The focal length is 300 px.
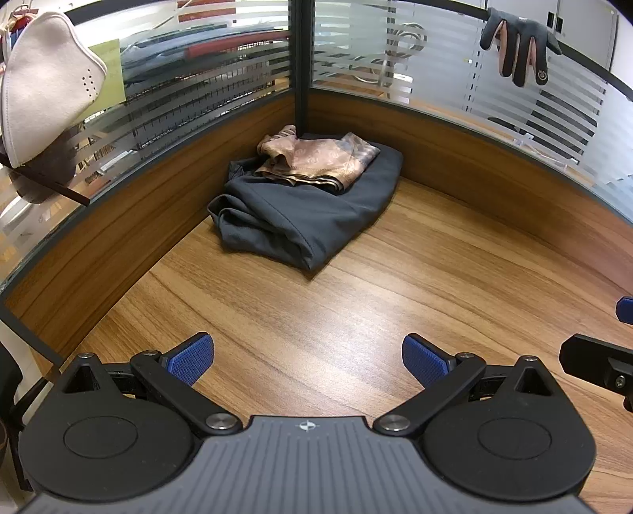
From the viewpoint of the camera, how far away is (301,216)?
1.211 feet

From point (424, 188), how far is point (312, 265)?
1.000ft

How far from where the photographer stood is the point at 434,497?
36mm

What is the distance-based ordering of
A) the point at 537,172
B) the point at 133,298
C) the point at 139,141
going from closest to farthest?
the point at 139,141, the point at 133,298, the point at 537,172

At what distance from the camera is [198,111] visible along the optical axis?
1.137ft

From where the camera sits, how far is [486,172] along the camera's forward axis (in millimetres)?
440

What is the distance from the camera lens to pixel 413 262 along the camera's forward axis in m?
0.396

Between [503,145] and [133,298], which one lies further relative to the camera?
[503,145]

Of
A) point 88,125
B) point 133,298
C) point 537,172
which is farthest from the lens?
point 537,172

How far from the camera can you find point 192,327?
0.317m

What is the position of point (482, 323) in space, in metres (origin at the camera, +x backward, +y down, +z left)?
(-0.329, 0.079, -0.222)

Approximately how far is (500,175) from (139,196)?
564 mm

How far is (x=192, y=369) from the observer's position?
0.114 m

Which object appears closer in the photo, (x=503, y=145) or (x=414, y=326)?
(x=414, y=326)

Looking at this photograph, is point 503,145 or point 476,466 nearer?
point 476,466

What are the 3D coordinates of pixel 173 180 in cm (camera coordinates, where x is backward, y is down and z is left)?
(-35.1, -10.9, 18.4)

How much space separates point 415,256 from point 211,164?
32.7cm

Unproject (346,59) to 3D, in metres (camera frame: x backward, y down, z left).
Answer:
(-0.444, -0.370, -0.064)

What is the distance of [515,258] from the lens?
16.04 inches

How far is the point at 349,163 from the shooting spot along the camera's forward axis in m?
0.448

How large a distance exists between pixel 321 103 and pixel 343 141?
10.8 cm

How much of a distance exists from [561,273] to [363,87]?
49.9 cm

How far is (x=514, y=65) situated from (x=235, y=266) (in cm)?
48.9
